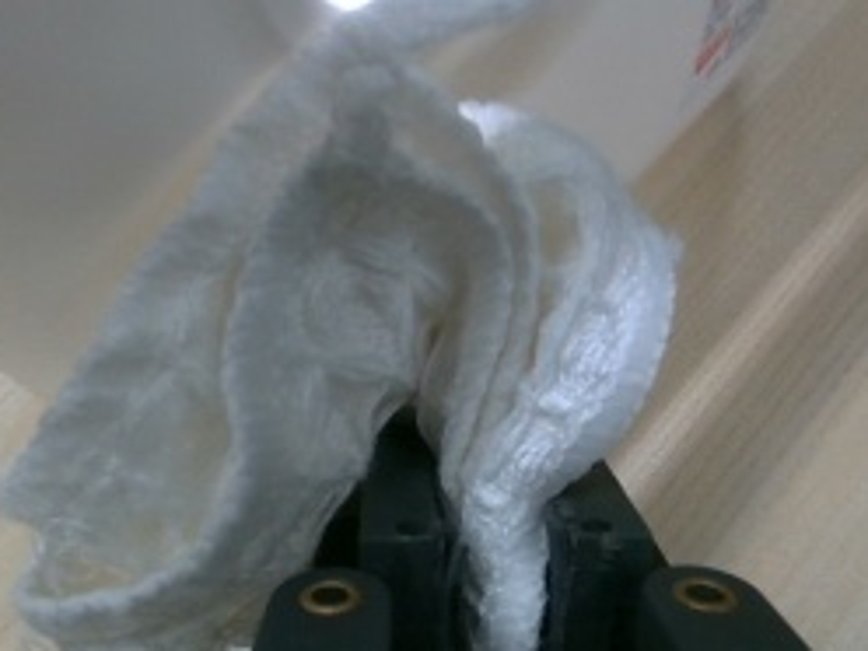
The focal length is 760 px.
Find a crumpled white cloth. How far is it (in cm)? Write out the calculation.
Pixel: (369, 264)
Edges: (61, 391), (619, 431)
Span in pixels = √((619 − 61)² + (431 − 391)²) = 559 px
Physical span ≈ 6.7 cm
Distance = focal length × physical span / span in pixels = 760 × 6.7 / 559 = 9.1 cm
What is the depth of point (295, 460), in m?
0.090
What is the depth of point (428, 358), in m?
0.093
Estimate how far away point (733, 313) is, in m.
0.150
